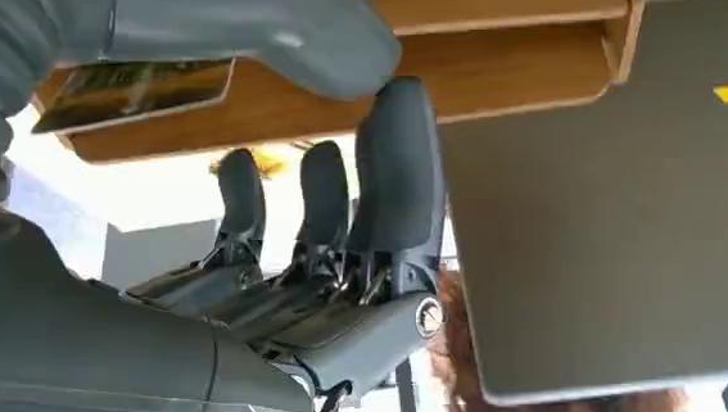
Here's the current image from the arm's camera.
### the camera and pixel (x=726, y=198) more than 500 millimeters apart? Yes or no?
No

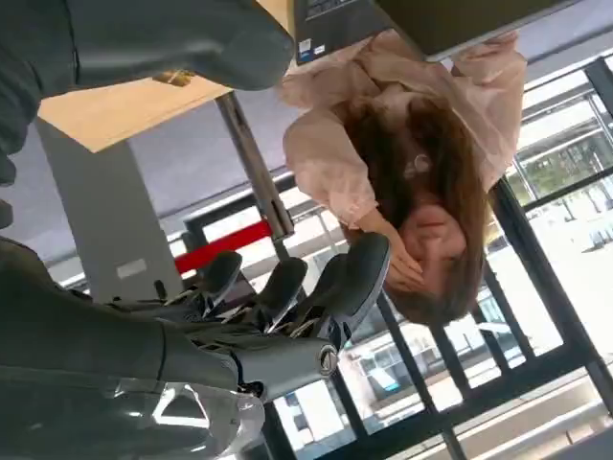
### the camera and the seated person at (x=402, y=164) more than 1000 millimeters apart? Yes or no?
No

